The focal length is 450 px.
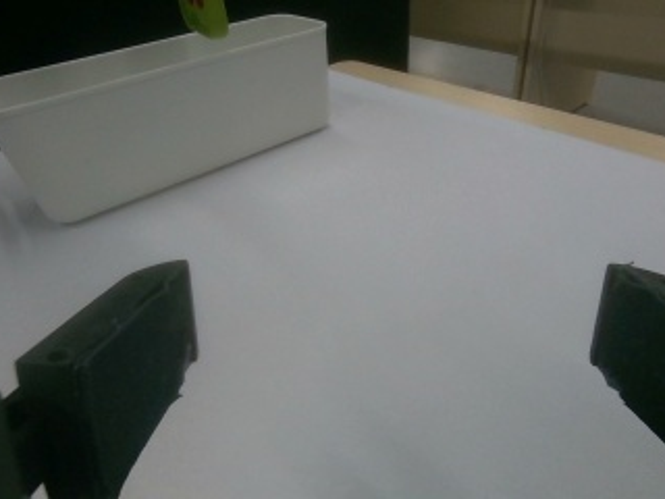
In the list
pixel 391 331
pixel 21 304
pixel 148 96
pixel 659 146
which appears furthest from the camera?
pixel 659 146

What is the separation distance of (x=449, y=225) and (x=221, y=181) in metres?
0.198

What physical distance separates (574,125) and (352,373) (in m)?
0.381

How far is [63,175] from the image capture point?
0.334 m

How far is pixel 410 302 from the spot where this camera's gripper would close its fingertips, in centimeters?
14.8

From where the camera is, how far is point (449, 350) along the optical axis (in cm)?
22.5

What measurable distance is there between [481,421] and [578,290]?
0.104m

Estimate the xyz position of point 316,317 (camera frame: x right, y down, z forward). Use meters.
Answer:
(-0.008, 0.038, 0.253)

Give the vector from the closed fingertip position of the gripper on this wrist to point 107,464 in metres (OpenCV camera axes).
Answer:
(-0.044, 0.023, -0.049)

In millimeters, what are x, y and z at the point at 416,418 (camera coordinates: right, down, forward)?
(37, 75, 198)

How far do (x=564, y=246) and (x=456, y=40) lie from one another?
1774 mm

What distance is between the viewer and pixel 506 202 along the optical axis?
321 mm

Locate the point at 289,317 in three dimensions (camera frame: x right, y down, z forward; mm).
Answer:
(-24, 38, 255)

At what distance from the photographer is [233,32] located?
1.503 ft

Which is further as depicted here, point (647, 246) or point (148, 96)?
point (148, 96)

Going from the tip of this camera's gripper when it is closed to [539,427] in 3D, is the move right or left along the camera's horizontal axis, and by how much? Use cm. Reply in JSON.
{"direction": "right", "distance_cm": 7.4}

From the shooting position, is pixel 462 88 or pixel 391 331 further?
pixel 462 88

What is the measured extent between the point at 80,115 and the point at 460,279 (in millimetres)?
280

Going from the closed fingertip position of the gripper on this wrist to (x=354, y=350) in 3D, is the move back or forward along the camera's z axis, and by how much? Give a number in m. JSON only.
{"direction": "forward", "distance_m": 0.120}

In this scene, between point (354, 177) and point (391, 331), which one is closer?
point (391, 331)

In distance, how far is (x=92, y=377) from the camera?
0.198ft

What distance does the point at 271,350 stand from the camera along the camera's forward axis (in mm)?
238

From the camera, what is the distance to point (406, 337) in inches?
9.22

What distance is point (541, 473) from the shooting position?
173mm

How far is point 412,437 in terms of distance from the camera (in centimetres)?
19.1

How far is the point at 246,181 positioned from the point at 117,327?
1.078ft

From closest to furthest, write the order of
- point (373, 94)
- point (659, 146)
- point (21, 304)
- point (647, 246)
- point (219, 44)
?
point (647, 246)
point (21, 304)
point (659, 146)
point (219, 44)
point (373, 94)
